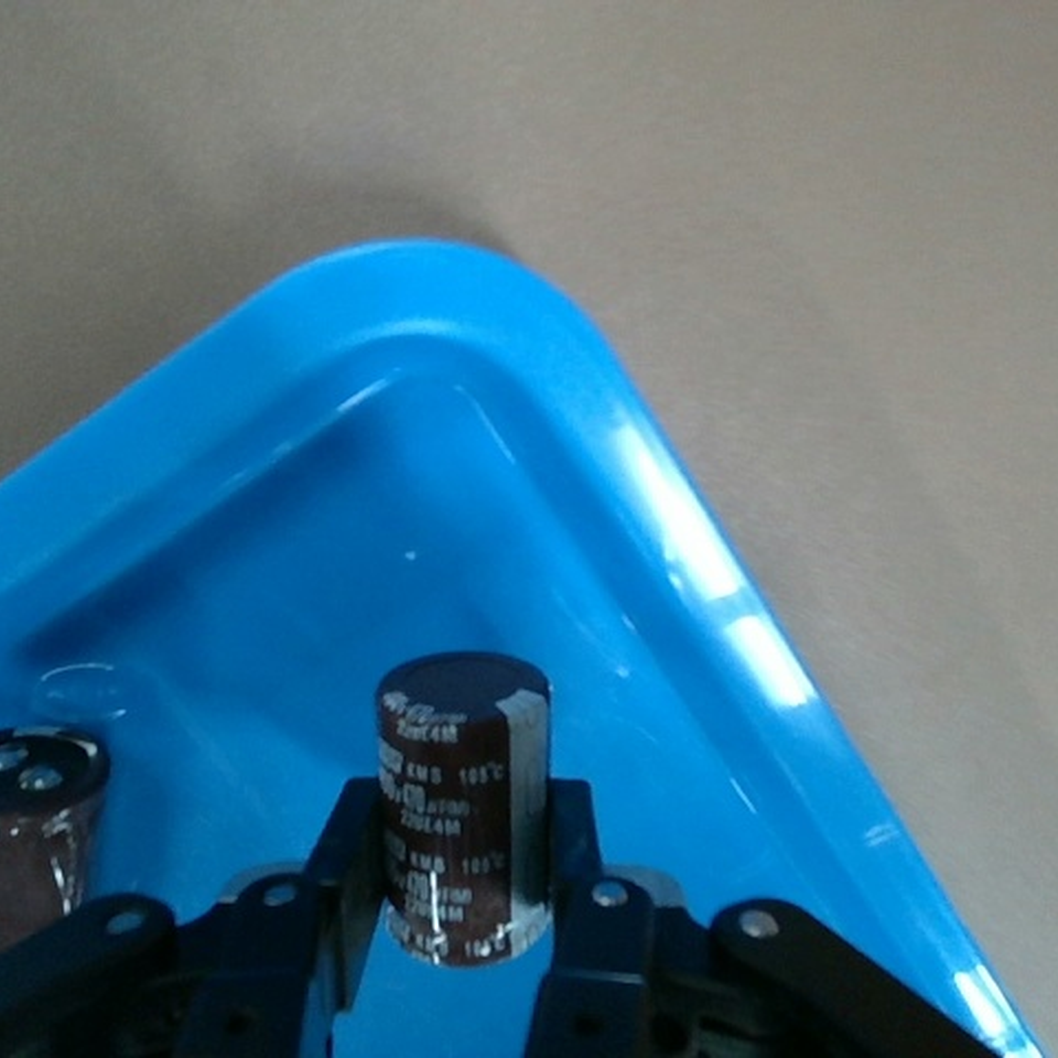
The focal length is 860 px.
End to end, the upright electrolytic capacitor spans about 51 mm.
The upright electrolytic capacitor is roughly 27 mm across.
